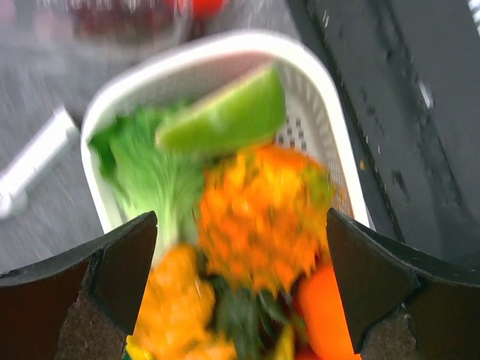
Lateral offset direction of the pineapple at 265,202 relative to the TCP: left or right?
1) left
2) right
2)
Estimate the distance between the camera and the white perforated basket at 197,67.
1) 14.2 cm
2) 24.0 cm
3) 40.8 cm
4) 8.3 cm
2)
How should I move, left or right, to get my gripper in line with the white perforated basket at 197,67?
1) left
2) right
1)
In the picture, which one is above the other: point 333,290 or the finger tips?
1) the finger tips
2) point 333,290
1)
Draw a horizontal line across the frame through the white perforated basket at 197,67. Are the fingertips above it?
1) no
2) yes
1)
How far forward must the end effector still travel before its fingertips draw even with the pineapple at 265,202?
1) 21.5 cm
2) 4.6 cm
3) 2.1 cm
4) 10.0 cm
3)
